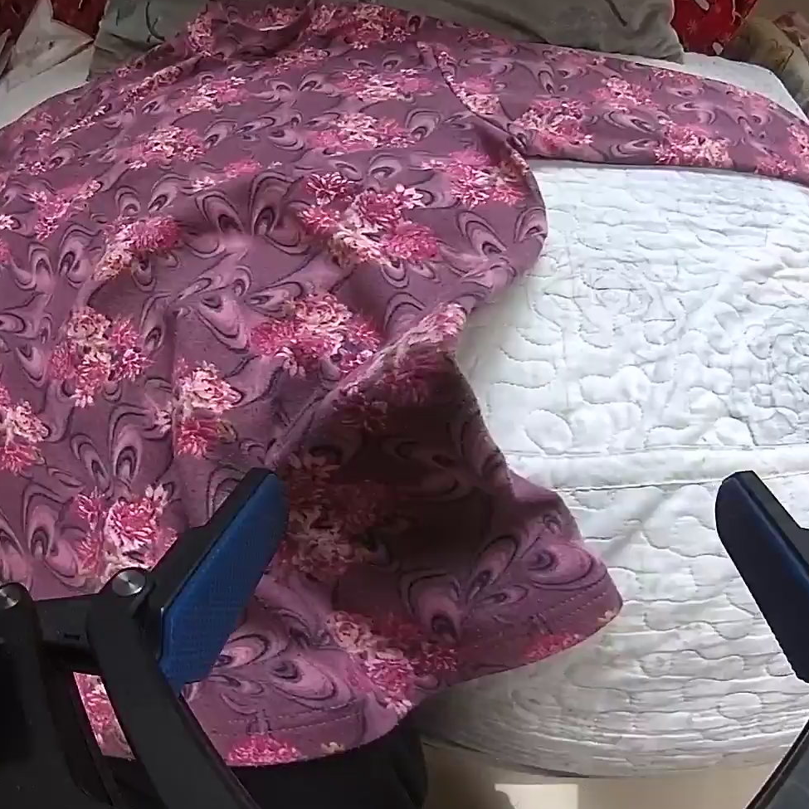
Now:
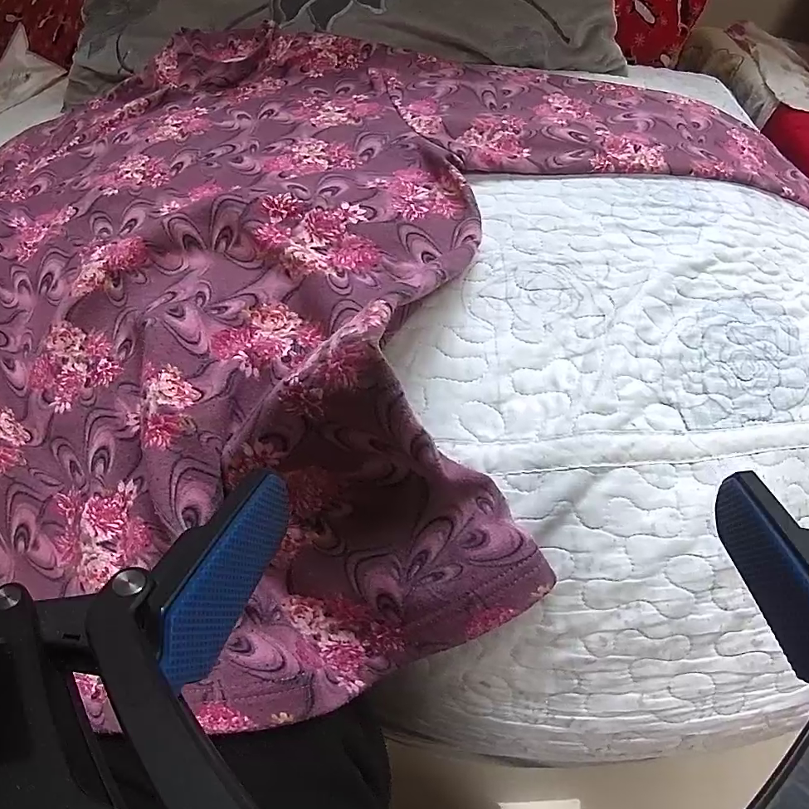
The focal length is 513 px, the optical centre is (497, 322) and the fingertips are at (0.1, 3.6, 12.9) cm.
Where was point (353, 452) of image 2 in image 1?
[413, 467]
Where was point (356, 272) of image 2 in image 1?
[412, 262]
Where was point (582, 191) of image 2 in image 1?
[647, 183]
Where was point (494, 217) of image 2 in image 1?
[558, 208]
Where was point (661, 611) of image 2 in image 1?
[720, 632]
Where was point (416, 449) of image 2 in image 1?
[489, 469]
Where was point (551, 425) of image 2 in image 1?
[622, 438]
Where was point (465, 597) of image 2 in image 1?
[529, 621]
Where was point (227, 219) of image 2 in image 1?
[269, 199]
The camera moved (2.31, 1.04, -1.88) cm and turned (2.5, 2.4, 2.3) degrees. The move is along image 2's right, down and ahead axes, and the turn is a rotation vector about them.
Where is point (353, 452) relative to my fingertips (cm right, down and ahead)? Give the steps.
In image 1: (413, 467)
Lens distortion: too large to triangulate
Depth: about 20.2 cm
Right of the camera: about -6.0 cm
Down from the camera: about 5.4 cm
From the fingertips = (right, down, depth) - fingertips = (-6.0, 5.4, 20.2) - (0.1, 3.6, 12.9) = (-6.1, 1.8, 7.3) cm
Is that point where the fingertips would close? no
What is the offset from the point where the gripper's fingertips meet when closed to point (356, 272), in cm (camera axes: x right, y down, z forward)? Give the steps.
In image 1: (412, 262)
Lens distortion: too large to triangulate
Depth: about 27.2 cm
Right of the camera: about -7.7 cm
Down from the camera: about -2.7 cm
From the fingertips = (right, down, depth) - fingertips = (-7.7, -2.7, 27.2) - (0.1, 3.6, 12.9) = (-7.8, -6.3, 14.3) cm
Is that point where the fingertips would close? no
